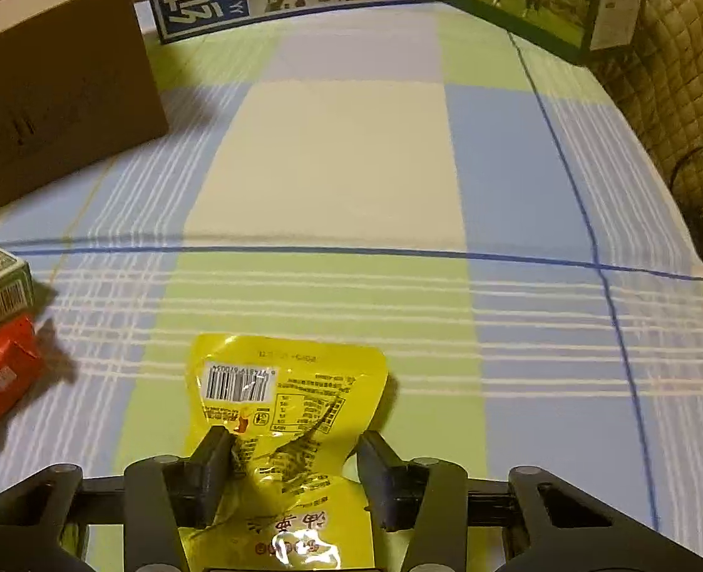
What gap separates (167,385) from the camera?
0.183 m

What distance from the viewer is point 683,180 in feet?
1.897

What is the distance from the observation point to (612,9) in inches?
12.97

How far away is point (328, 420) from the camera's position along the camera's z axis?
14.2cm

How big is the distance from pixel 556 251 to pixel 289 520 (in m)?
0.185

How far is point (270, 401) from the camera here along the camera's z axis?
0.145m

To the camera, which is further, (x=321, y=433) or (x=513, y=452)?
(x=513, y=452)

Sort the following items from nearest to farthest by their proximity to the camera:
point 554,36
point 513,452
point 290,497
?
point 290,497, point 513,452, point 554,36

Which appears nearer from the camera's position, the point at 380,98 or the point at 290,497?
the point at 290,497

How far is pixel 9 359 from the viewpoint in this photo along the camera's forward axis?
0.162 m

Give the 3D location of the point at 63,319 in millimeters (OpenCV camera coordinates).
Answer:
(-144, 14, 204)

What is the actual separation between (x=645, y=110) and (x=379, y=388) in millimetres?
593

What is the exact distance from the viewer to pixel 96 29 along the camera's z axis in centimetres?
21.3

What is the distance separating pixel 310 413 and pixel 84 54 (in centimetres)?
24.2

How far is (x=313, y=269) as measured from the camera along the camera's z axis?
0.725 ft

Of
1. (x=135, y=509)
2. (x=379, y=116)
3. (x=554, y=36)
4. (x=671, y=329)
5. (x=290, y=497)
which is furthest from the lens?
(x=554, y=36)

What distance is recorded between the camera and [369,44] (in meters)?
0.373

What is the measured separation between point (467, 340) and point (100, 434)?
0.162m

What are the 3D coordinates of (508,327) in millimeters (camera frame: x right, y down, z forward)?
(71, 17, 202)

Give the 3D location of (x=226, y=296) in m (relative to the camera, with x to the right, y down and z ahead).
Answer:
(-0.057, 0.005, 0.212)

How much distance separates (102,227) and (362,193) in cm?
14.9

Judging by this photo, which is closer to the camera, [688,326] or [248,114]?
[688,326]
